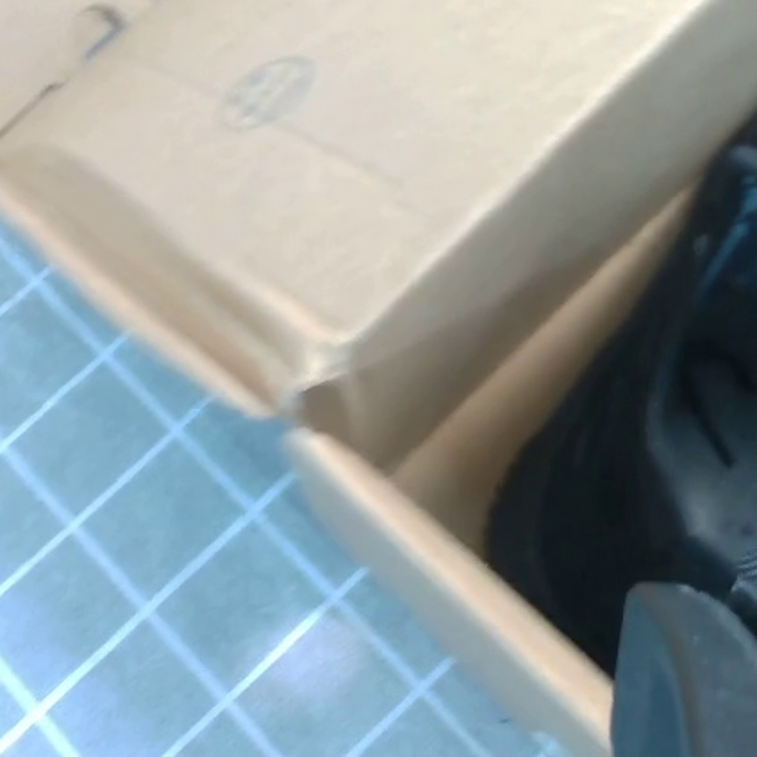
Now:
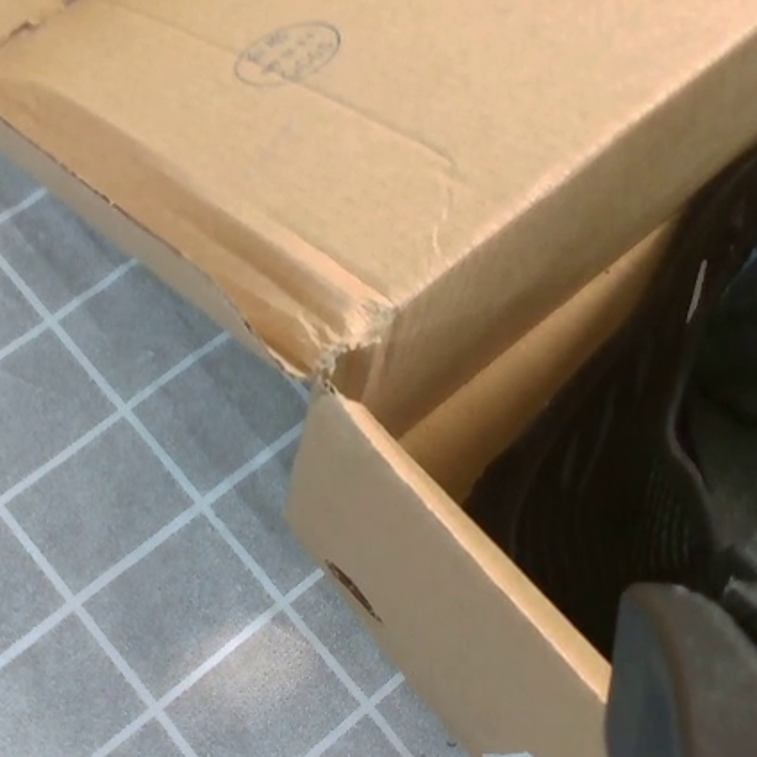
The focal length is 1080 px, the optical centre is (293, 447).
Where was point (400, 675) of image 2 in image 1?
[450, 659]
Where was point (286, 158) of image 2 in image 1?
[259, 202]
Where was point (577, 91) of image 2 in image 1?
[521, 104]
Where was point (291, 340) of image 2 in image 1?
[258, 382]
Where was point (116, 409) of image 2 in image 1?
[169, 430]
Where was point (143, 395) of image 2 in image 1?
[192, 414]
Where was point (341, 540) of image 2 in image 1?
[358, 542]
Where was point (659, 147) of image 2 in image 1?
[623, 137]
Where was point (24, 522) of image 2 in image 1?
[97, 539]
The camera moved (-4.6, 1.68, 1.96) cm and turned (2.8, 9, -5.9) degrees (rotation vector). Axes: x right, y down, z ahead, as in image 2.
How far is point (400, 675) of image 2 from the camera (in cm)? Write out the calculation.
In image 1: (450, 659)
Lens distortion: small
Corrected for the turn = (450, 659) rotated by (-2.8, -9, 5.9) degrees = (255, 719)
Shift in x = 255 - 400 = -145 px
Pixels from centre = 255 - 293 = -38 px
Depth = (focal length * move right - pixels from centre * move ahead) / shift = (1080 * (-4.6) - (-38) * 1.96) / (-145) = (-4968 - (-74.48)) / (-145) = -4893.52 / (-145) = 33.7 cm
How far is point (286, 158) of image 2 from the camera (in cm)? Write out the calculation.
In image 1: (259, 202)
Lens distortion: small
Corrected for the turn = (259, 202) rotated by (-2.8, -9, 5.9) degrees = (111, 243)
Shift in x = 111 - 286 = -175 px
Pixels from centre = 111 - 293 = -182 px
Depth = (focal length * move right - pixels from centre * move ahead) / shift = (1080 * (-4.6) - (-182) * 1.96) / (-175) = (-4968 - (-356.72)) / (-175) = -4611.28 / (-175) = 26.4 cm
